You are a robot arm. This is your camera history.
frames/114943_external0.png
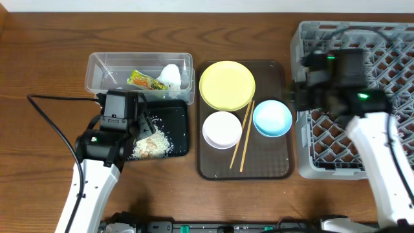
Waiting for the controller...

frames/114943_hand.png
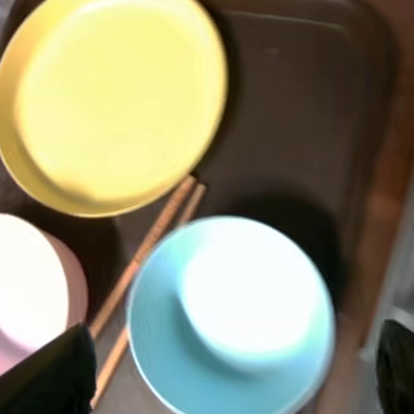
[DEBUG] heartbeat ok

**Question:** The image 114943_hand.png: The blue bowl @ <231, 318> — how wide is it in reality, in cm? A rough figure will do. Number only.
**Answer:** 12

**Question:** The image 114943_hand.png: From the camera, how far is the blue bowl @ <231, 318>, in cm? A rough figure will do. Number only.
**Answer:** 28

